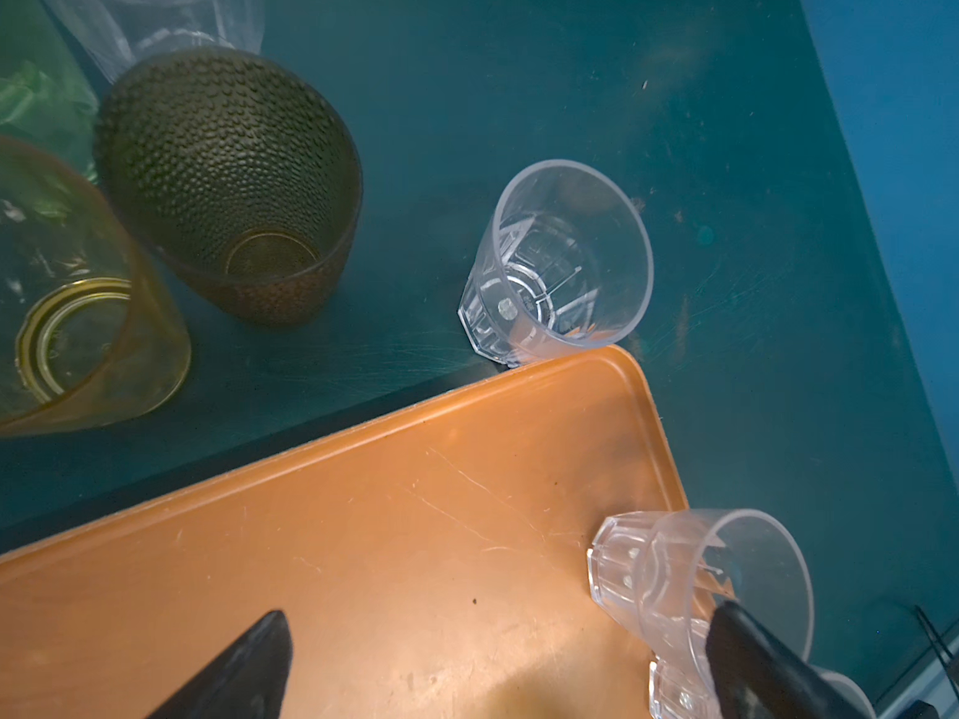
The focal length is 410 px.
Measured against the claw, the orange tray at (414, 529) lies left.
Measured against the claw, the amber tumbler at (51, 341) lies left.
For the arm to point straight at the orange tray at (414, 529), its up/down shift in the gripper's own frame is 82 millimeters down.
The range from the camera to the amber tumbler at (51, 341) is 186 millimeters.
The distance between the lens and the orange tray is 231 millimeters.
